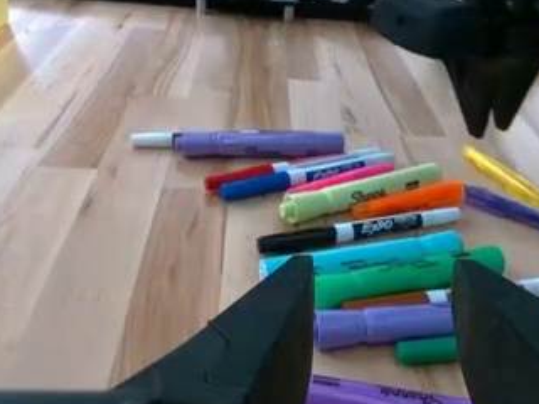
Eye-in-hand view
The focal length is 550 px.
Question: how far do I still have to push forward to be even with the yellow marker at pixel (x=499, y=172)
I need it in centimeters.
Answer: 30.2 centimetres

Question: Looking down the gripper's axis, how far ahead of the tips is the yellow-green marker at pixel (x=312, y=204)? I need it in centimeters.
Answer: 22.9 centimetres

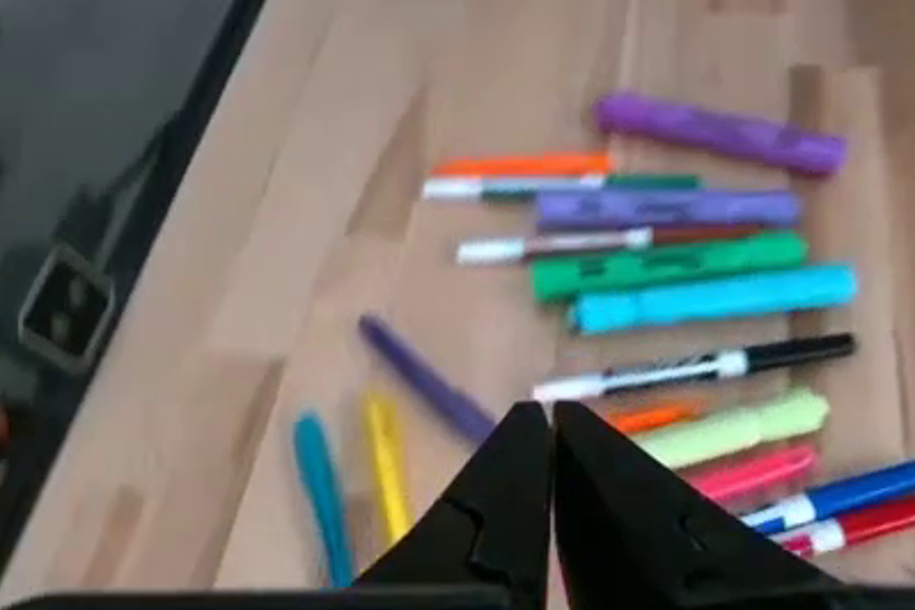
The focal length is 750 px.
Question: how far do I still have to push forward to be even with the purple marker at pixel (x=748, y=138)
I need it in centimeters.
Answer: 27.4 centimetres

Question: Looking down the gripper's axis, how far ahead of the tips is the yellow marker at pixel (x=381, y=416)? I need it in centimeters.
Answer: 19.3 centimetres

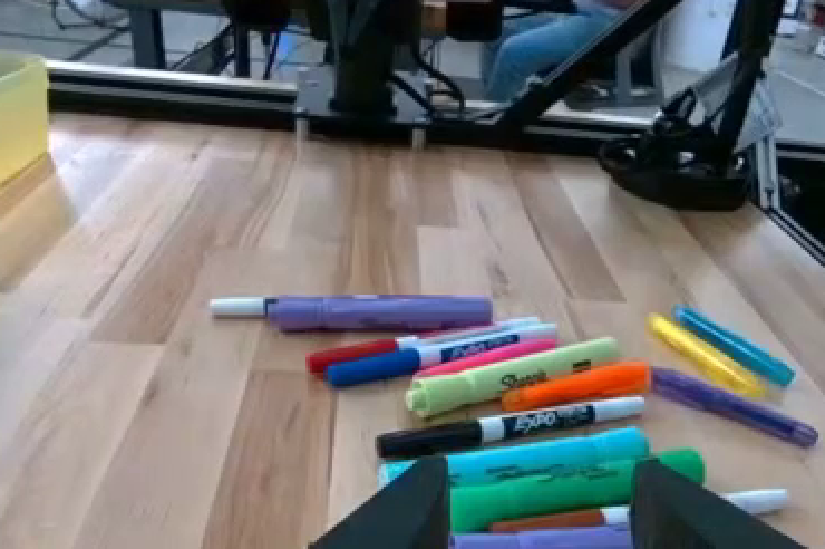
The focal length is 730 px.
Question: how far do I still have to push forward to be even with the orange marker at pixel (x=620, y=378)
I need it in centimeters.
Answer: 26.1 centimetres

Question: Looking down the gripper's axis, how far ahead of the tips is the yellow marker at pixel (x=723, y=369)? I need it in centimeters.
Answer: 28.4 centimetres

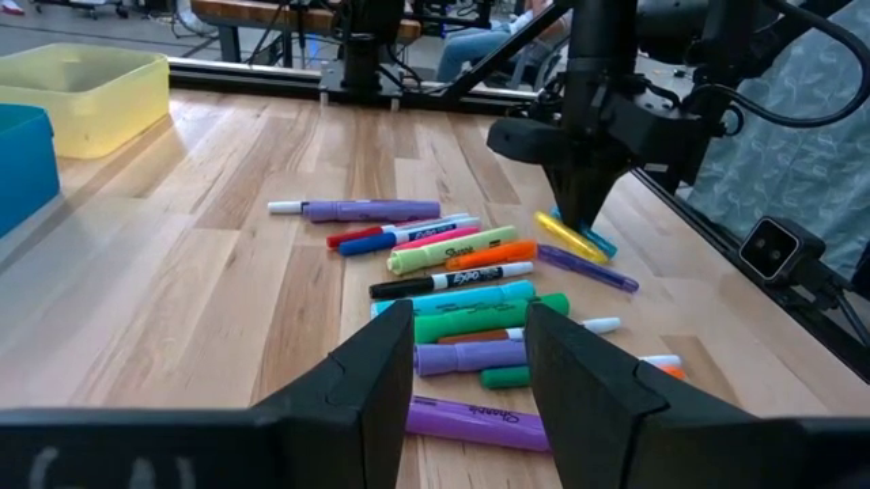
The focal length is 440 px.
Question: how far do I still have to push forward to be even with the purple marker at pixel (x=439, y=419)
I need it in centimeters.
Answer: 8.8 centimetres

Question: Looking down the gripper's axis, how far ahead of the tips is the yellow-green marker at pixel (x=430, y=256)? I need it in centimeters.
Answer: 23.6 centimetres

